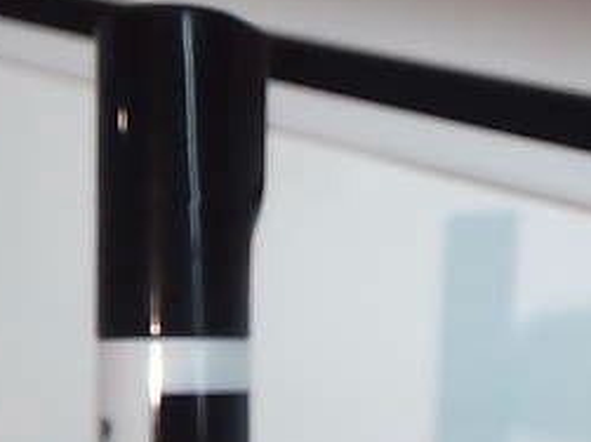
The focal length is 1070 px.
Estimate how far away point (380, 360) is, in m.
0.245
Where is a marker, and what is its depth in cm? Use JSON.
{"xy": [180, 67], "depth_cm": 9.6}
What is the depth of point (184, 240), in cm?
10.1
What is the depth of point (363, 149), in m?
0.270
